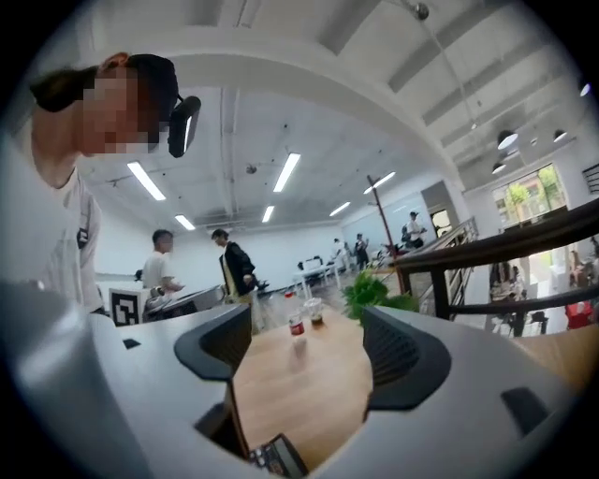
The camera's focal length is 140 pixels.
the point at (323, 170) rearward offset from the point at (311, 335):
380 cm.
point-to-point distance the point at (311, 335)–the point at (369, 169):
572 cm.
closest to lens, the point at (233, 153) or the point at (401, 145):
The point at (233, 153).
Euclidean the point at (404, 268)–the point at (233, 153):
325 cm.
the point at (401, 145) distance from the point at (219, 128):
490 cm.
deeper of the point at (369, 169) and the point at (404, 268):
The point at (369, 169).
the point at (219, 128) range from camera:
182 cm.
